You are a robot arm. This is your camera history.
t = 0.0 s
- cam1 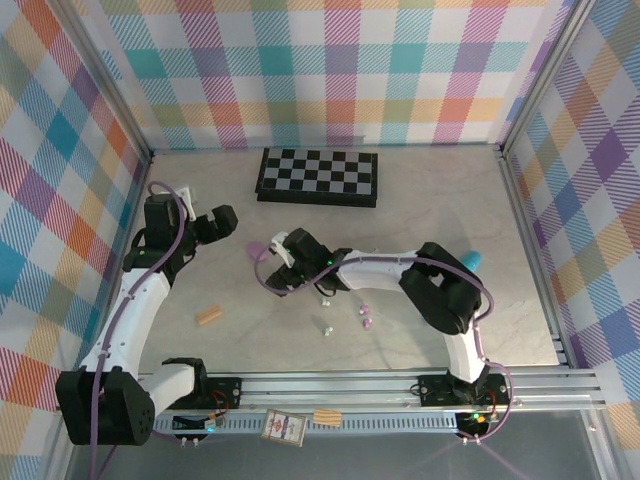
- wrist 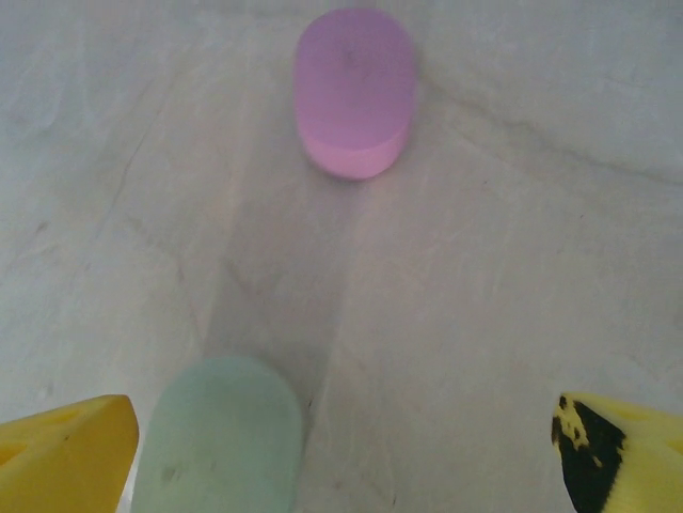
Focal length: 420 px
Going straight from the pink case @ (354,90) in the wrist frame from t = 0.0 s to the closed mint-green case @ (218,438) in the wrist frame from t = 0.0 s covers 12 centimetres.
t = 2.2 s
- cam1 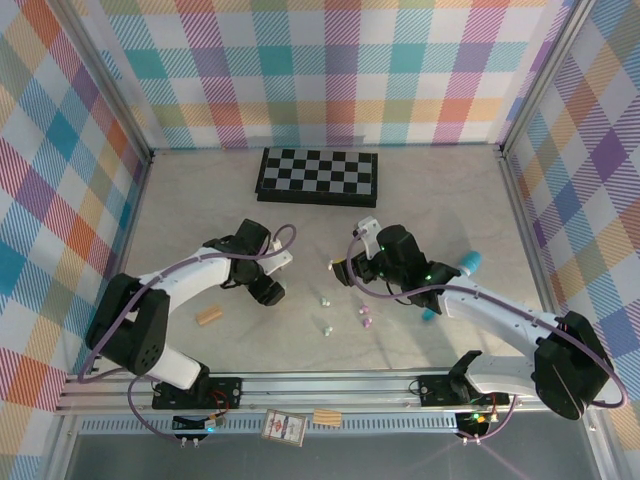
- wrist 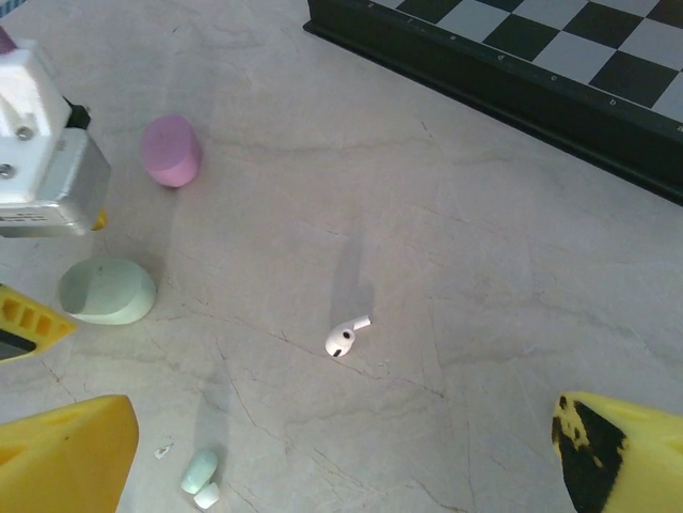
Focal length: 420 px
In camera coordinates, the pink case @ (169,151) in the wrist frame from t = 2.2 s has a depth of 31 centimetres.
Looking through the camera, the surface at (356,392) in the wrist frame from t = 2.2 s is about 24 centimetres away.
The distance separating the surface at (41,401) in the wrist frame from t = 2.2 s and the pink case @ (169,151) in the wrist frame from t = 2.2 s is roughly 19 centimetres.
